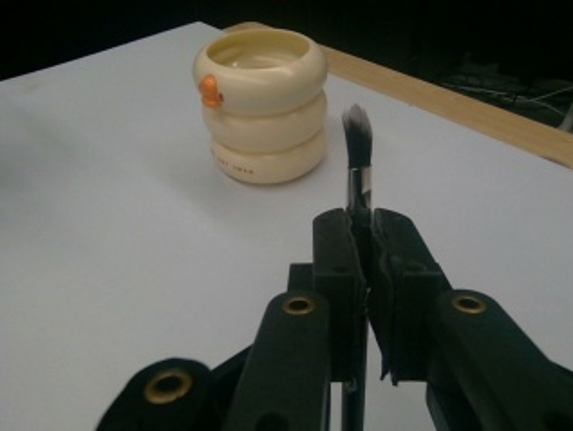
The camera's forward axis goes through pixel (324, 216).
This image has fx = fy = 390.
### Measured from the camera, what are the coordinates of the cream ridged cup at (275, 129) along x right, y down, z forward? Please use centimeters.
(-3.7, -6.6, 29.5)

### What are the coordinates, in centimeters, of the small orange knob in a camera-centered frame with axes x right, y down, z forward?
(-7.9, -8.3, 27.6)

